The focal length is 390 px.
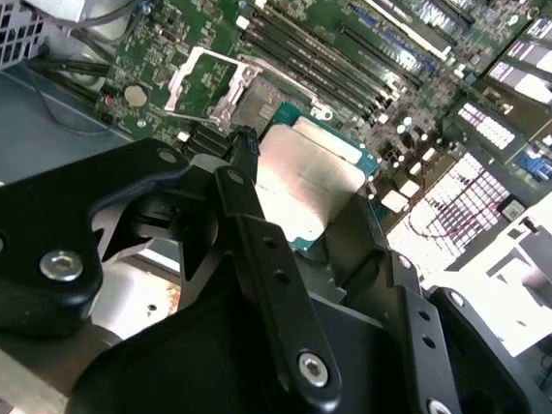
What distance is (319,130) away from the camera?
5.63 inches

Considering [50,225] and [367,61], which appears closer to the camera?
[50,225]

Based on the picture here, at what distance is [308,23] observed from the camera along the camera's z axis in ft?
1.057

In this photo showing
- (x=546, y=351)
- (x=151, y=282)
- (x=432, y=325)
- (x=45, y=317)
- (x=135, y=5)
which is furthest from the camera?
(x=546, y=351)

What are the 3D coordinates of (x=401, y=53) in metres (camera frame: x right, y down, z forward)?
(0.110, -0.134, 0.335)

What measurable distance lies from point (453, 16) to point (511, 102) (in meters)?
0.088

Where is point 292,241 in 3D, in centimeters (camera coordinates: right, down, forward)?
(0.7, 1.5, 16.9)

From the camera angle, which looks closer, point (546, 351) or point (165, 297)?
point (165, 297)

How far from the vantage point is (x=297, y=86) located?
0.349m

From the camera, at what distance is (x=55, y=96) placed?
351 millimetres

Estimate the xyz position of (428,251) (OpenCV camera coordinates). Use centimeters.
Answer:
(13.0, 3.8, 32.7)

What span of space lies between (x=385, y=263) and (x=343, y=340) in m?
0.044

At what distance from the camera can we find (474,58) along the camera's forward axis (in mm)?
337

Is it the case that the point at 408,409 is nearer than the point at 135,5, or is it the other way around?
the point at 408,409

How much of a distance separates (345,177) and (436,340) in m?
0.077

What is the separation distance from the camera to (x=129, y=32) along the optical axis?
0.324 meters

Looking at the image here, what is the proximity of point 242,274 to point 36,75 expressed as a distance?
370 mm

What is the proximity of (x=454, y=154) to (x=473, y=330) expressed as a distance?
29.0 cm

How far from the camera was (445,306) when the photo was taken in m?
0.110

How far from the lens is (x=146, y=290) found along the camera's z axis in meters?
0.477

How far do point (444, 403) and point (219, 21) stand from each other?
0.326 meters

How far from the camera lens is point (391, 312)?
0.321 feet

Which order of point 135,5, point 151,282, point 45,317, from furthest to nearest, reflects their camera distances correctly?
point 151,282 > point 135,5 > point 45,317
